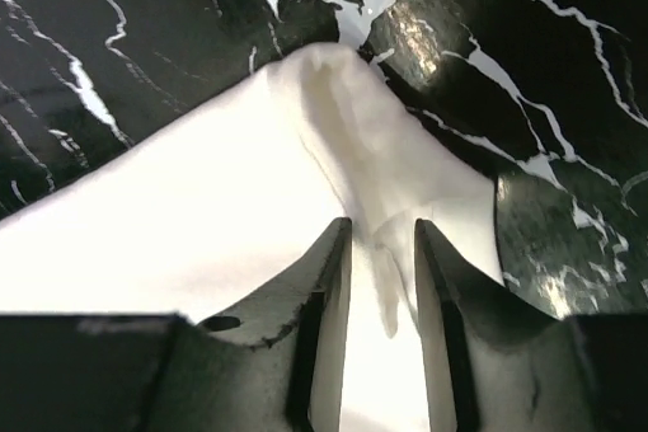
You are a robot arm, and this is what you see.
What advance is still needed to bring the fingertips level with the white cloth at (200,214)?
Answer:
About 3.2 centimetres.
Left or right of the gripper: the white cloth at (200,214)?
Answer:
left
